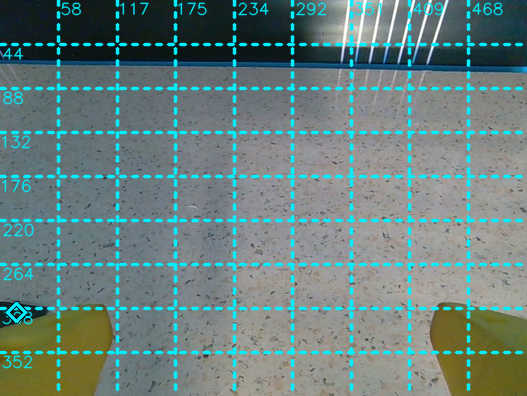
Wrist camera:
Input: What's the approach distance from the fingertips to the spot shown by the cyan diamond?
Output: Approx. 66 mm.
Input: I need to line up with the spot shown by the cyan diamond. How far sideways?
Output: Maybe 143 mm left.
